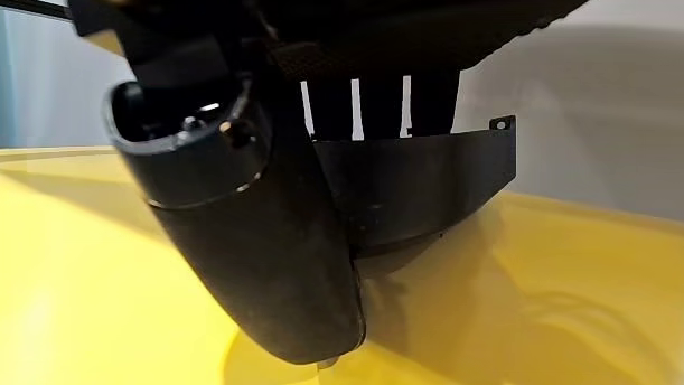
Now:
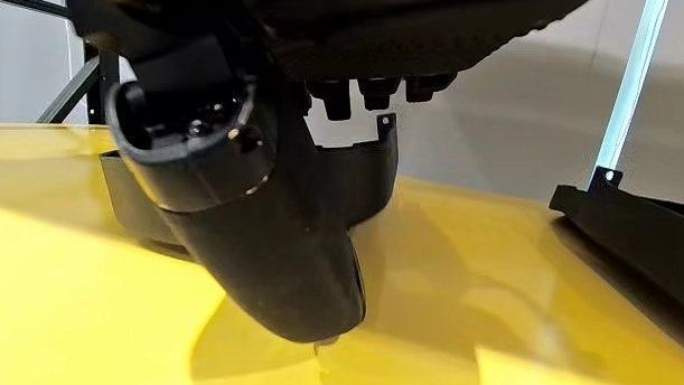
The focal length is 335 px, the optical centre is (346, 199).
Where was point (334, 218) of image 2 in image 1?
on the gripper
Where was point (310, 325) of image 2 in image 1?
on the gripper
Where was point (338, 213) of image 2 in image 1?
on the gripper
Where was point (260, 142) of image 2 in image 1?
on the gripper
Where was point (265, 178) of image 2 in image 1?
on the gripper
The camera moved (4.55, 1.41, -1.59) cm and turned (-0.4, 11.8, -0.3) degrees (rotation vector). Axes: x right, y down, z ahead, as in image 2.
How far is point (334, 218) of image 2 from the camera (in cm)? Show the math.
In image 1: it moves with the camera, so can't triangulate
Depth by eye ≈ 7.2 cm
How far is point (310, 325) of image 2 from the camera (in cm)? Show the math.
In image 1: it moves with the camera, so can't triangulate
Depth by eye ≈ 7.9 cm
